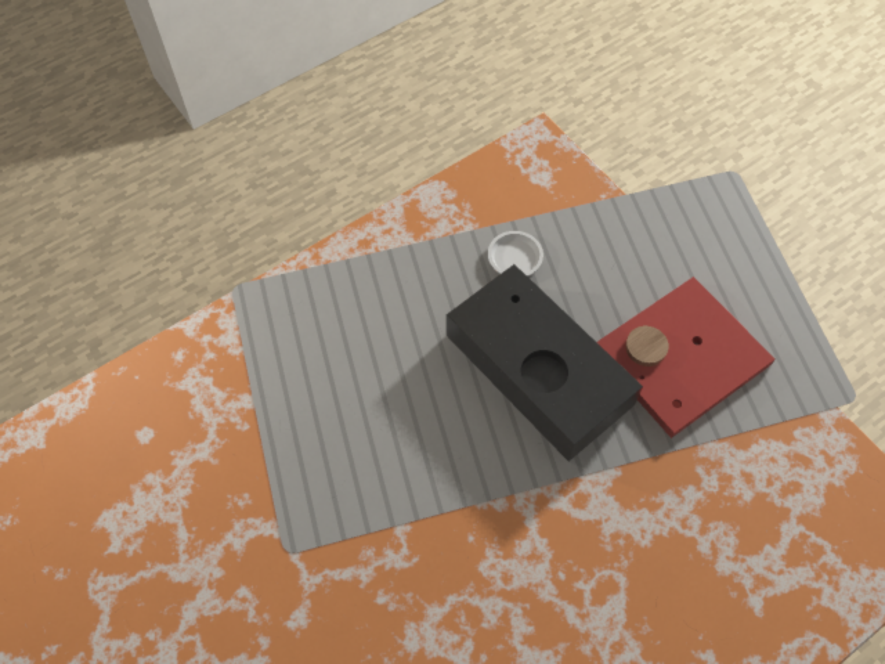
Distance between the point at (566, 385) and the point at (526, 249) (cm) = 18.2 centimeters
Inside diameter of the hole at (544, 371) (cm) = 4.4 centimeters
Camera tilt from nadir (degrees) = 28°
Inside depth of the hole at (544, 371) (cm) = 1.3 centimeters
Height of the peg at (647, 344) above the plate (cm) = 0.8 centimeters
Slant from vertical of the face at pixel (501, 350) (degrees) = 90°
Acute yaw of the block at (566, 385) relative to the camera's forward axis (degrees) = 41°
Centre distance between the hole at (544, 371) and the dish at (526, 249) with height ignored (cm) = 15.3 centimeters
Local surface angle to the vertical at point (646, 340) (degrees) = 90°
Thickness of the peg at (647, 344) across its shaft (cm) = 4.0 centimeters
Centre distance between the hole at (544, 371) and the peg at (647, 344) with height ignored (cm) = 11.2 centimeters
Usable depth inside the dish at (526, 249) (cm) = 0.7 centimeters
